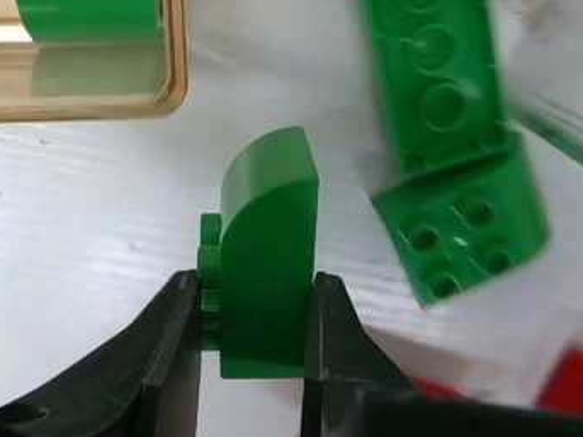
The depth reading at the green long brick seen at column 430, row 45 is 17.4 centimeters.
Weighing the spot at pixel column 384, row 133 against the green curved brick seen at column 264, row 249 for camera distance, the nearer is the green curved brick seen at column 264, row 249.
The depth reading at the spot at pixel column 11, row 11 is 16.7 centimeters.
